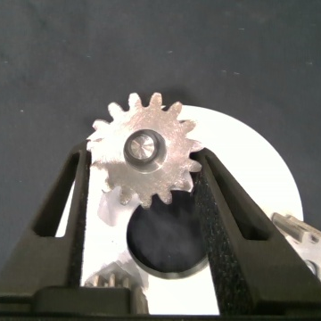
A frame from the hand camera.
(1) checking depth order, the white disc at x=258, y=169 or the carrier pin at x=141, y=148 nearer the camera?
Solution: the carrier pin
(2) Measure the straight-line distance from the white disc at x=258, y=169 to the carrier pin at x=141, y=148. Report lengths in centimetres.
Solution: about 7.9cm
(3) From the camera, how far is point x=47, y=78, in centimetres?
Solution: about 14.8cm
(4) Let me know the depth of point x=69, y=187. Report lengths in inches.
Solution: about 3.8in
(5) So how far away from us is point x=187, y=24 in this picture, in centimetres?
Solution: about 15.6cm
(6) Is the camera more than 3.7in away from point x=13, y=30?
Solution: yes
